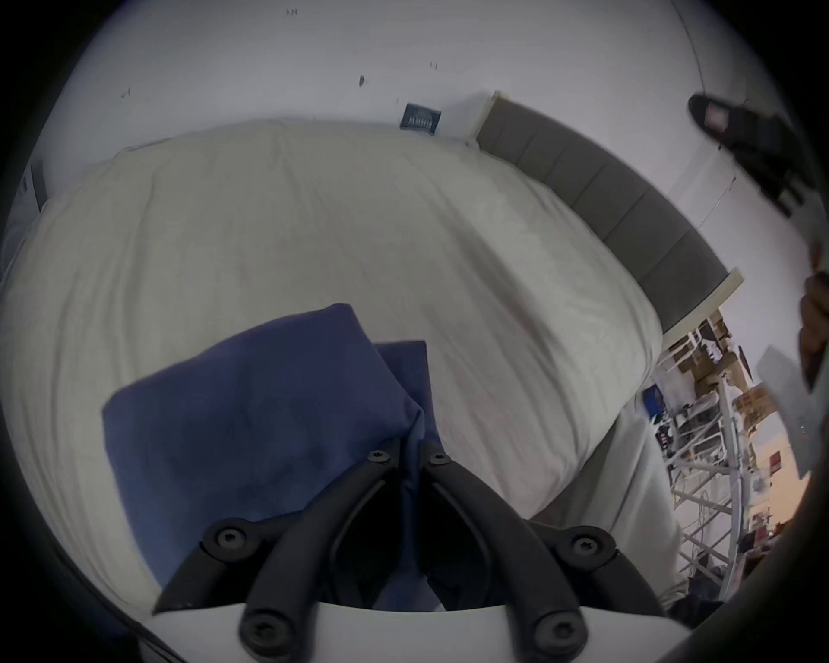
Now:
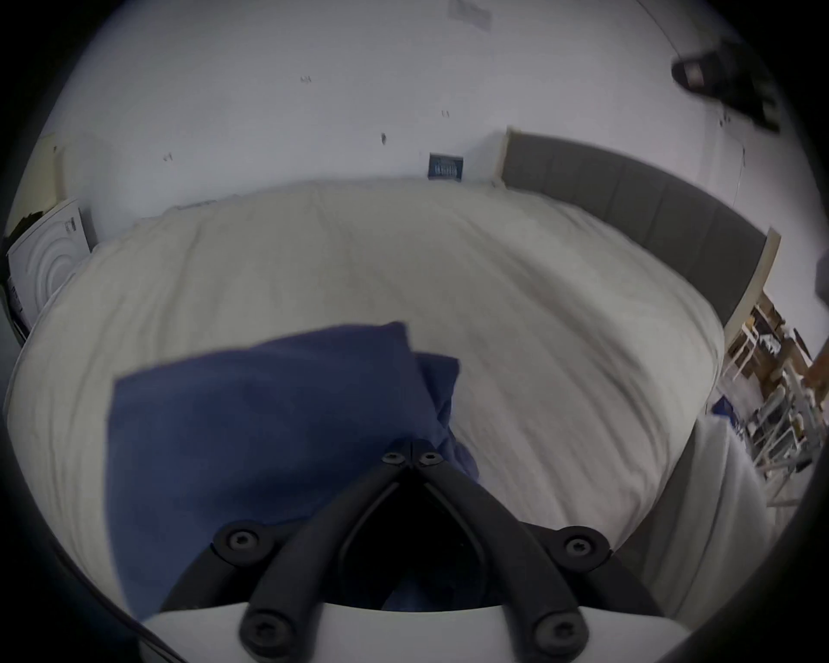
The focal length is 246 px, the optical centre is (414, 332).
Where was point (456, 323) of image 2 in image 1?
[419, 311]
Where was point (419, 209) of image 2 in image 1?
[389, 170]
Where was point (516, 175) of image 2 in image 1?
[493, 142]
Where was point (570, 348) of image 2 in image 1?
[518, 343]
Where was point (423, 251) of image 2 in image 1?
[391, 224]
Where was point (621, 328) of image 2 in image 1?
[567, 325]
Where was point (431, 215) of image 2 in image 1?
[401, 178]
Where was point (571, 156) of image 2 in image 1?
[555, 137]
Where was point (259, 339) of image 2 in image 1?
[229, 325]
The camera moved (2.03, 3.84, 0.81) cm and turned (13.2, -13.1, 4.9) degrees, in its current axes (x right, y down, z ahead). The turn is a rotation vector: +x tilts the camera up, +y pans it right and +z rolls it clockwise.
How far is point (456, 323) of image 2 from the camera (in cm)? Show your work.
Match in image 1: (419, 311)
Lens distortion: small
With the camera's turn undone = (419, 311) rotated by (-13.2, 13.1, -4.9) degrees = (478, 366)
Parallax in y = 366 - 323 = 43 px
Pixels from centre = 366 - 332 = 34 px
Depth = (focal length * move down - pixels from centre * move ahead) / parallax = (246 * 3.84 - 34 * 0.81) / 43 = (944.64 - 27.54) / 43 = 917.1 / 43 = 21.3 cm
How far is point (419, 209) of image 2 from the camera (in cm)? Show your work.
Match in image 1: (389, 170)
Lens distortion: too large to triangulate
Depth ≈ 45.1 cm
